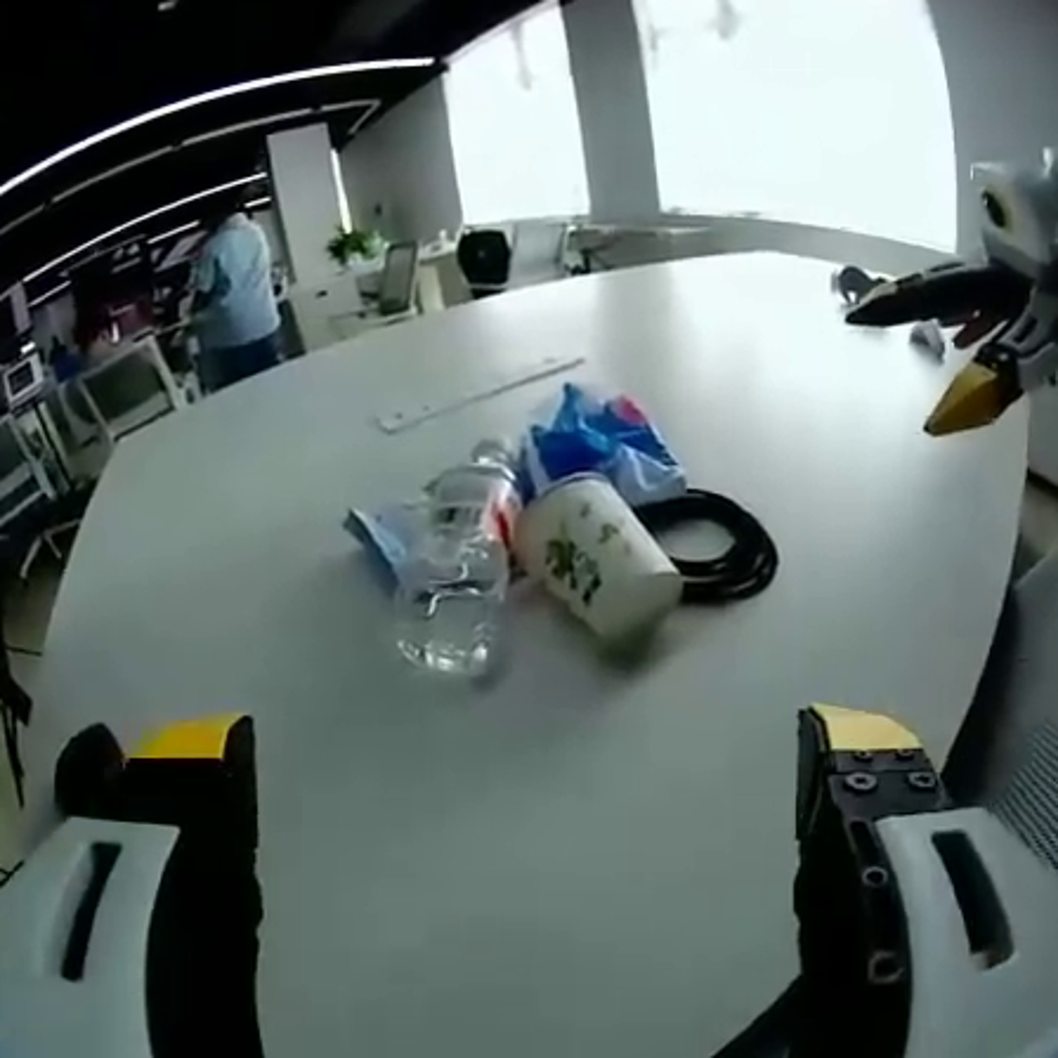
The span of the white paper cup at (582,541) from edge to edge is 5.8 cm.
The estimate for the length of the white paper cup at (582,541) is 9.5 cm.
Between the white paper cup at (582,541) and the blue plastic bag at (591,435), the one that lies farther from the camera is the blue plastic bag.
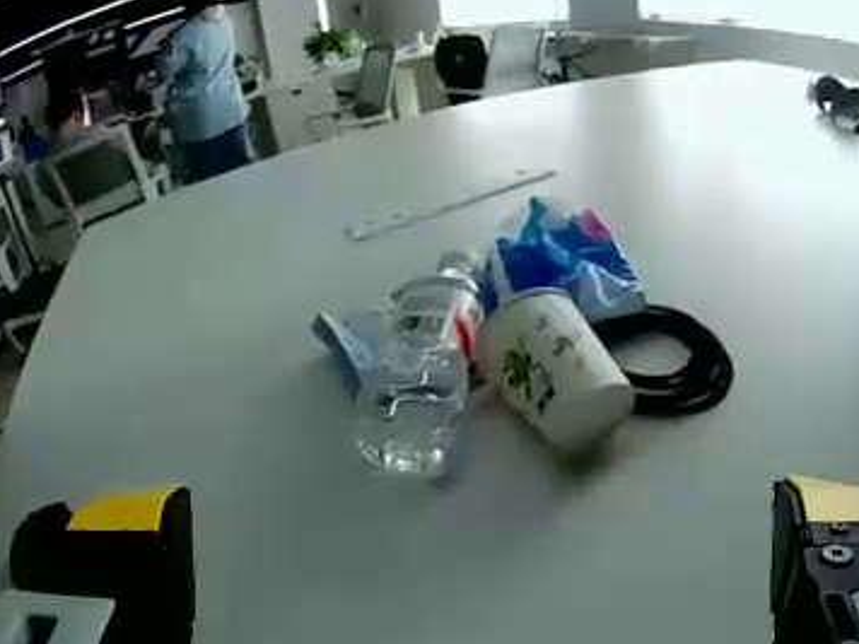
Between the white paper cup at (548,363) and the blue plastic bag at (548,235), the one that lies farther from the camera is the blue plastic bag.
